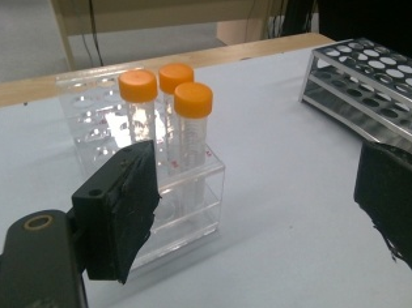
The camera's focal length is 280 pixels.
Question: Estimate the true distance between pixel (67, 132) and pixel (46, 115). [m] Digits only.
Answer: 0.045

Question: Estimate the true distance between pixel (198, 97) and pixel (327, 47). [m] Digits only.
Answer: 0.264

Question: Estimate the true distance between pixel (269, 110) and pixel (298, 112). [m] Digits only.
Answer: 0.037

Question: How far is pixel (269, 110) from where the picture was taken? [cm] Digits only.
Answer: 36.0

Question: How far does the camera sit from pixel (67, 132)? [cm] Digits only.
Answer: 31.2

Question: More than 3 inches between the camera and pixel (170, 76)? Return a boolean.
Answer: True

